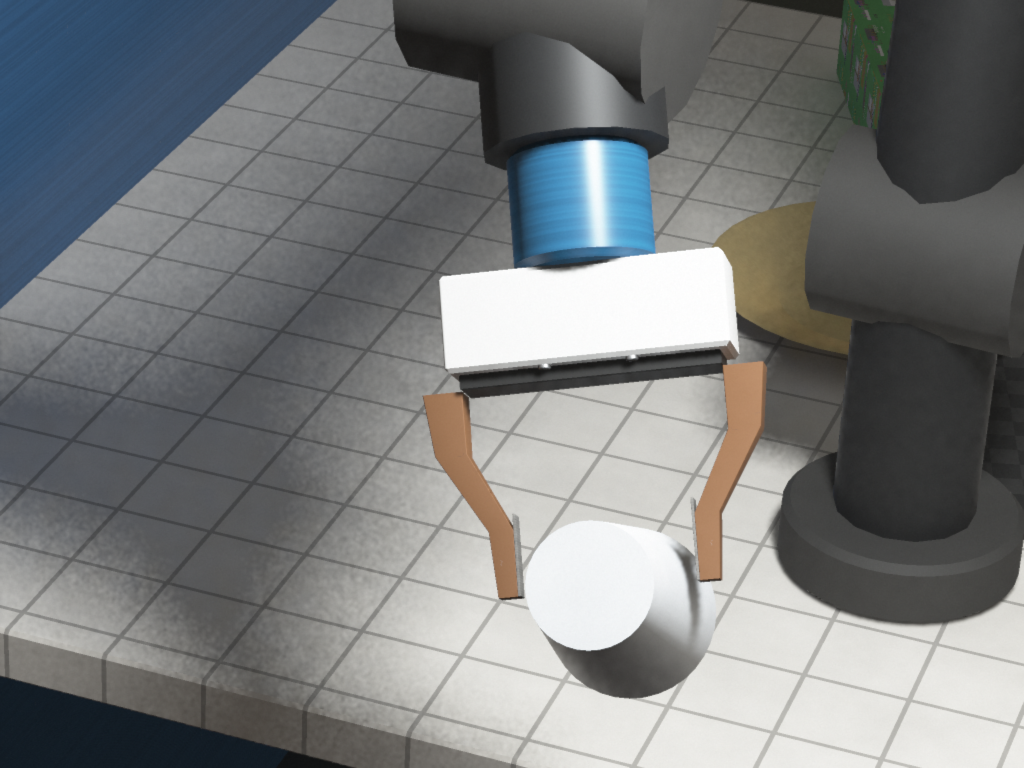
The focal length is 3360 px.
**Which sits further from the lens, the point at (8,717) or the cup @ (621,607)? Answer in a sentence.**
The more distant is the point at (8,717).

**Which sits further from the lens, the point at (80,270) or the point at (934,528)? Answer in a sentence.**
The more distant is the point at (80,270).

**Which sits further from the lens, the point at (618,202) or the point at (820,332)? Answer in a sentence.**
The more distant is the point at (820,332).

